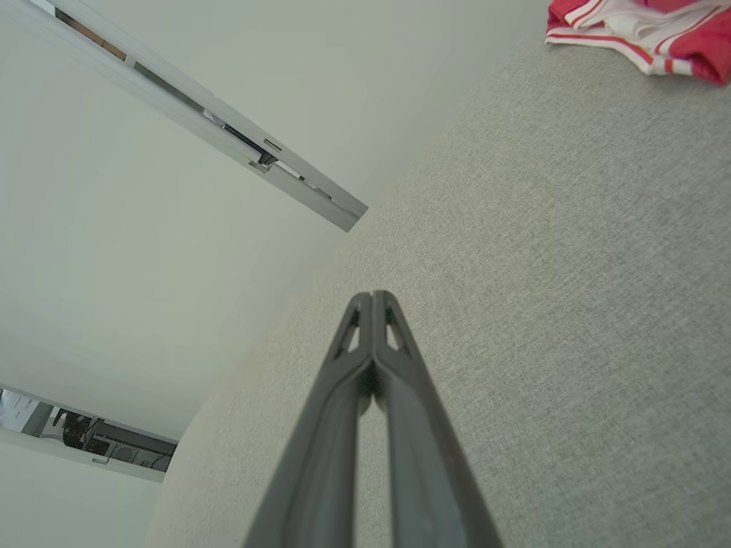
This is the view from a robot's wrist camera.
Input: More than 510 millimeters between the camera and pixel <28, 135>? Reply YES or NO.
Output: YES
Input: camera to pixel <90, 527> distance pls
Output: approximately 822 millimeters
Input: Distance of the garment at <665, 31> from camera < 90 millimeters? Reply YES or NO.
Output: NO
